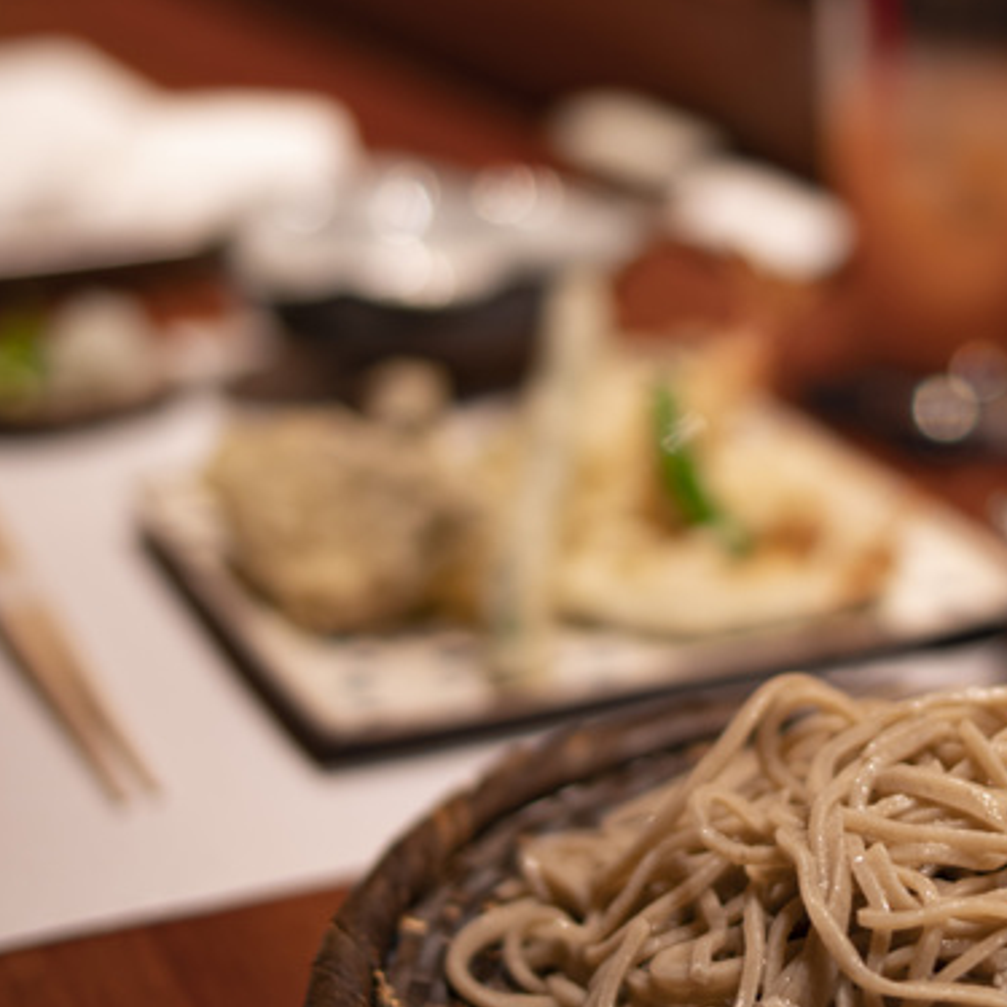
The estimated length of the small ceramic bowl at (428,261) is 12.4 cm.
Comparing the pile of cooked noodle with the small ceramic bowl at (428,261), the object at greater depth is the small ceramic bowl.
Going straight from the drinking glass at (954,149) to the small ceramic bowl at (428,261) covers 17.5 cm.
